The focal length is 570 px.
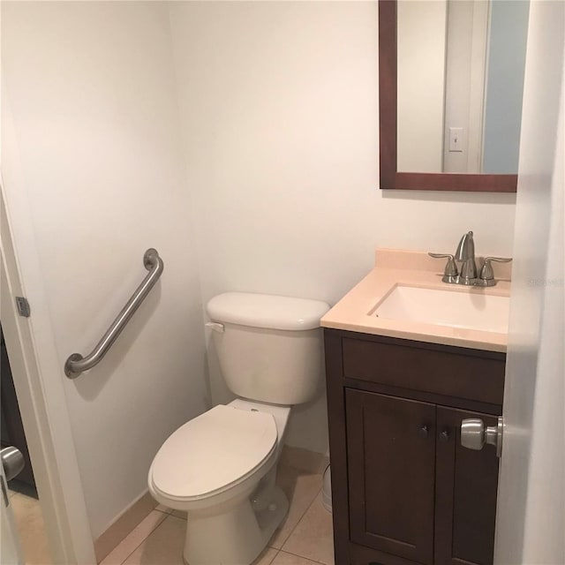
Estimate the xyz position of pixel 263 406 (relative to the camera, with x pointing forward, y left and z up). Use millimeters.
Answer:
(2027, 67, -439)

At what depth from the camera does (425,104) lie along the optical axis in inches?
67.9

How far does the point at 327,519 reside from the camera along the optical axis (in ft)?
6.68

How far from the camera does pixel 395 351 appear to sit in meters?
1.46

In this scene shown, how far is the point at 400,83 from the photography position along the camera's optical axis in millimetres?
1716

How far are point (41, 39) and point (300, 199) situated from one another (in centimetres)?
91

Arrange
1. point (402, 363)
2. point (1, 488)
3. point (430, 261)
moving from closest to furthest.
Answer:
point (1, 488) < point (402, 363) < point (430, 261)

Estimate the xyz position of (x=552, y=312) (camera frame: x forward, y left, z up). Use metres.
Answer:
(0.39, -0.18, -0.02)

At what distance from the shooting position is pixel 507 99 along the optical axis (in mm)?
1638

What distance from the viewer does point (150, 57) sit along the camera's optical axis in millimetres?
1919

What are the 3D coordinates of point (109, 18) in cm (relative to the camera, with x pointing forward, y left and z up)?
(174, 53, 80)

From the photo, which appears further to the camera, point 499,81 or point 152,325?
point 152,325

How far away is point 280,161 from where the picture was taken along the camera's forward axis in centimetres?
196

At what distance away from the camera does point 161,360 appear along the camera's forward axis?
2094 mm

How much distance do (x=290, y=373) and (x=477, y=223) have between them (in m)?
0.77

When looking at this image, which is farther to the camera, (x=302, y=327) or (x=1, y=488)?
(x=302, y=327)

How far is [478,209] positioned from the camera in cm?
171

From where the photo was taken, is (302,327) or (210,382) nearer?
(302,327)

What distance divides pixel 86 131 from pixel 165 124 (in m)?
0.38

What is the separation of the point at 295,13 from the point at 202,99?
0.44m

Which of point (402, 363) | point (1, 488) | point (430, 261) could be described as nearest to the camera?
point (1, 488)

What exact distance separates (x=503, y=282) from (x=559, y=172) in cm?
143

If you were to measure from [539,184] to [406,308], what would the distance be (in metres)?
1.31
